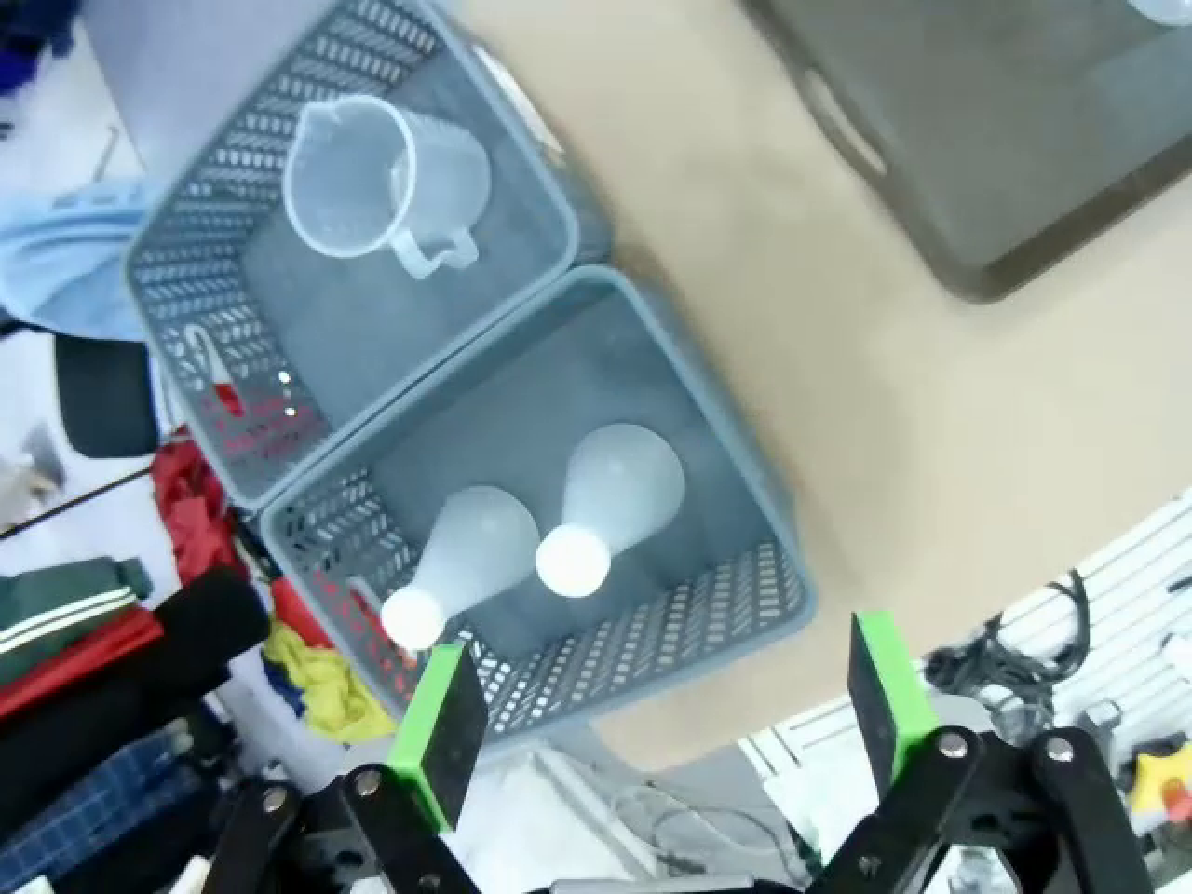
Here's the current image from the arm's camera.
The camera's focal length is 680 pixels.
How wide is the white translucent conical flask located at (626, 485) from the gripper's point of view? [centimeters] Best guess: 6.1cm.
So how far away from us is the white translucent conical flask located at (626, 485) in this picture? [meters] Looks like 0.416m.
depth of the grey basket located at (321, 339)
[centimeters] The depth is 51.1cm.
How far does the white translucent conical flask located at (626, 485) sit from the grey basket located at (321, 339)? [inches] Best guess: 11.2in.
